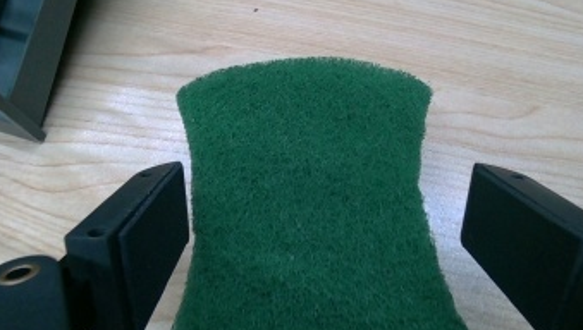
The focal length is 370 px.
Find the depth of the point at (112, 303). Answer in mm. It's roughly 65 millimetres from the lens.
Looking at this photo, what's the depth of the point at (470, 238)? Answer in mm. Maybe 95 millimetres.
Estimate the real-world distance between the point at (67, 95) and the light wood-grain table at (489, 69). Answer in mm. It comes to 166 millimetres.
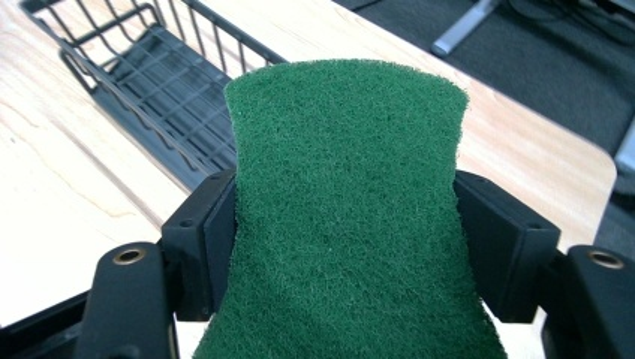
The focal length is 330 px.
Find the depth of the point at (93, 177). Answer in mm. It's roughly 278 millimetres from the lens.
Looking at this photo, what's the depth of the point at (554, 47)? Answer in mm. Maybe 1330 millimetres.
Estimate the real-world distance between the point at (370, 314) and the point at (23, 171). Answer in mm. It comes to 335 millimetres.
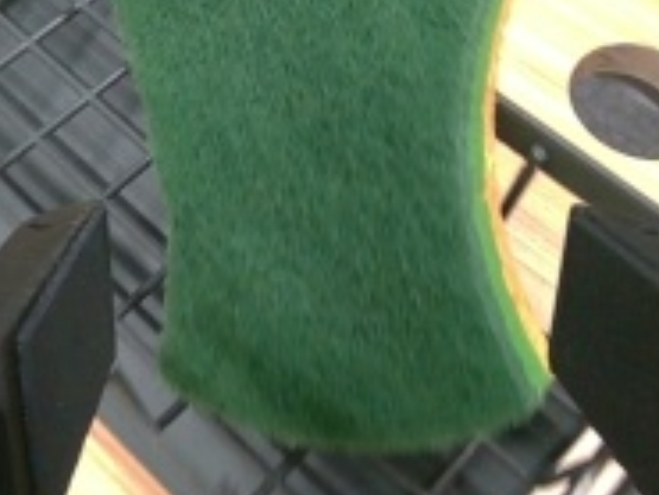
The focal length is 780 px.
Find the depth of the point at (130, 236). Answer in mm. It's roughly 213 millimetres from the lens.
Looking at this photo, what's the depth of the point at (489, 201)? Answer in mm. Maybe 131 millimetres.
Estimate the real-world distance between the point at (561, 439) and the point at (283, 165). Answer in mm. It comes to 106 millimetres.
